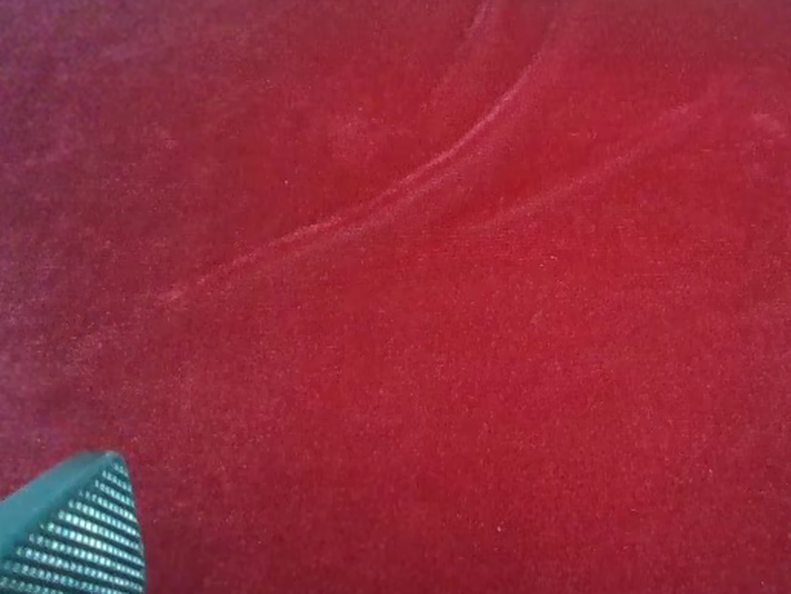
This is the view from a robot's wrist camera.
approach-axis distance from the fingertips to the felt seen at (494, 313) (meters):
0.282
